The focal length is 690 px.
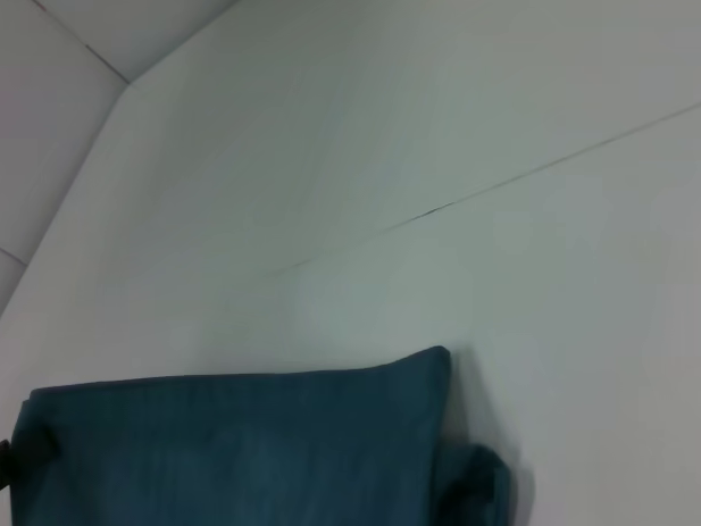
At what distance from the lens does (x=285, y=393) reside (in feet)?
1.365

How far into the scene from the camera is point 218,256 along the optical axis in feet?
1.948

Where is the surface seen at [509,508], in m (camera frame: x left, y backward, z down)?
(-0.065, -0.283, 0.100)

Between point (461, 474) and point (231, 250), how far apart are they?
334 millimetres

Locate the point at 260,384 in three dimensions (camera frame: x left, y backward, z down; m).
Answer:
(0.057, -0.437, 0.077)

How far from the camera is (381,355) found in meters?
0.385

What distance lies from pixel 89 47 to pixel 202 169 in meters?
0.547

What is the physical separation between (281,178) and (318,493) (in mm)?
312

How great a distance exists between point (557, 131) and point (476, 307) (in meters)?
0.117

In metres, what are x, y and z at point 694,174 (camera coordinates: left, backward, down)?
(-0.157, -0.317, -0.040)

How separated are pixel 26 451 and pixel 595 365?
41.1cm

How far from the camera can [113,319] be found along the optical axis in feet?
2.197

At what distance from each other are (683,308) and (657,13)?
0.201 m

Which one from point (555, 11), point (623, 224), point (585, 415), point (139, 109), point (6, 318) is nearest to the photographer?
point (585, 415)

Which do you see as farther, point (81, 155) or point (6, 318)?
point (81, 155)

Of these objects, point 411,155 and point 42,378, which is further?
point 42,378

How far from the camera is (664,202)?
318mm

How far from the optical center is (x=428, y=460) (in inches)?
12.36

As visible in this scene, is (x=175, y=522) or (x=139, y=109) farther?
(x=139, y=109)

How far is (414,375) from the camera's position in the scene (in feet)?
1.170

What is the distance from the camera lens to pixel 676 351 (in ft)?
0.899

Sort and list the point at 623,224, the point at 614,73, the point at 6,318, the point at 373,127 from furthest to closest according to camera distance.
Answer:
the point at 6,318, the point at 373,127, the point at 614,73, the point at 623,224

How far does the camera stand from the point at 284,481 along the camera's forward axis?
0.375m
